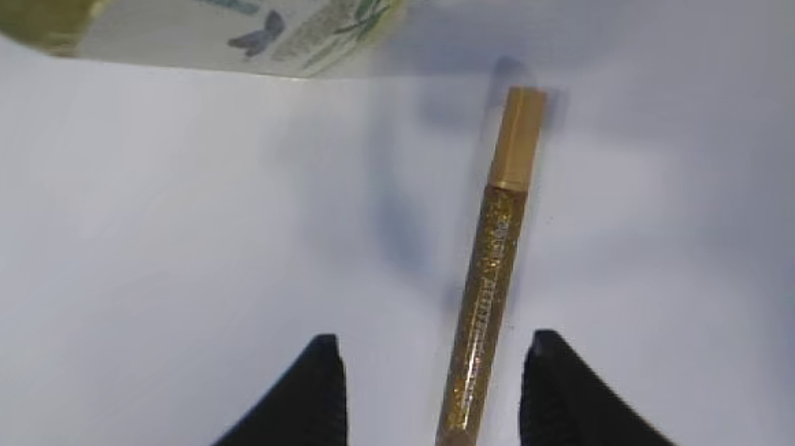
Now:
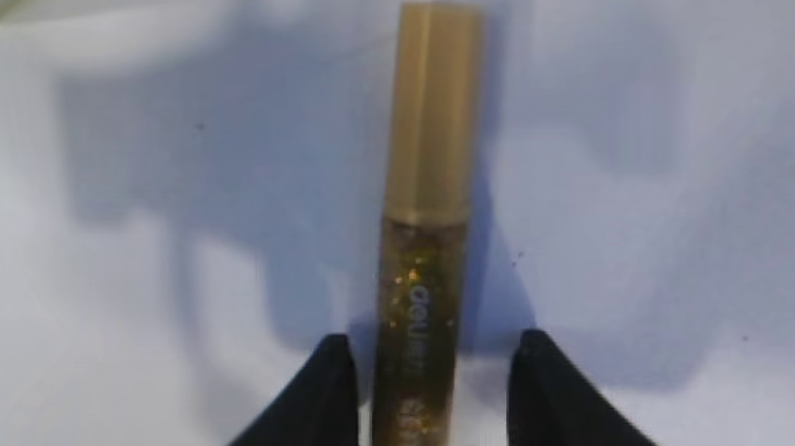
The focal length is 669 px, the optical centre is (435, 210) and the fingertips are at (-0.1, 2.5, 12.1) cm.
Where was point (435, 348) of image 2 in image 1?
[505, 254]
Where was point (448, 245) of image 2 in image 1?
[519, 201]
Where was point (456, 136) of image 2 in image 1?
[528, 146]
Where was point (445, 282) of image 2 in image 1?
[515, 219]
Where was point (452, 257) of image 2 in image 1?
[520, 208]
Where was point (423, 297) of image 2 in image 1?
[503, 225]
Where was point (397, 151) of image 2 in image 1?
[499, 150]
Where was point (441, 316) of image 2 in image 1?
[510, 238]
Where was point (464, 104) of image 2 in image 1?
[534, 131]
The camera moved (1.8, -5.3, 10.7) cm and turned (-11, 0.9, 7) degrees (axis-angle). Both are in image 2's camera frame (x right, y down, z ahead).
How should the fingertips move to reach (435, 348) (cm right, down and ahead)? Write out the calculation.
Same point in image 1: (505, 254)
Lens distortion: small
With the camera's turn undone = (505, 254) rotated by (11, -0.9, -7) degrees = (492, 117)
Disparity in y = 117 − 348 = -231 px
Pixels from centre = 117 − 210 = -93 px
Depth = (focal length × move down − pixels from centre × move ahead) / disparity = (669 × (-5.3) − (-93) × 10.7) / (-231) = (-3545.7 − (-995.1)) / (-231) = -2550.6 / (-231) = 11.0 cm
Right of the camera = (x − centre x) × depth / focal length = (435 − 435) × 11.0 / 669 = 0.0 cm
Down from the camera = (y − centre y) × depth / focal length = (348 − 210) × 11.0 / 669 = 2.3 cm
From the fingertips = (right, down, depth) − fingertips = (0.0, 2.3, 11.0) − (-0.1, 2.5, 12.1) = (0.1, -0.2, -1.1) cm
Between the fingers? yes
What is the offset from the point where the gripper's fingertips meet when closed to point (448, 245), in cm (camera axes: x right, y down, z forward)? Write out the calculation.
Same point in image 1: (519, 201)
Lens distortion: small
With the camera's turn undone = (519, 201) rotated by (11, -0.9, -7) degrees = (500, 61)
Disparity in y = 61 − 245 = -184 px
Pixels from centre = 61 − 210 = -149 px
Depth = (focal length × move down − pixels from centre × move ahead) / disparity = (669 × (-5.3) − (-149) × 10.7) / (-184) = (-3545.7 − (-1594.3)) / (-184) = -1951.4 / (-184) = 10.6 cm
Right of the camera = (x − centre x) × depth / focal length = (448 − 435) × 10.6 / 669 = 0.2 cm
Down from the camera = (y − centre y) × depth / focal length = (245 − 210) × 10.6 / 669 = 0.6 cm
From the fingertips = (right, down, depth) − fingertips = (0.2, 0.6, 10.6) − (-0.1, 2.5, 12.1) = (0.3, -1.9, -1.5) cm
Between the fingers? no
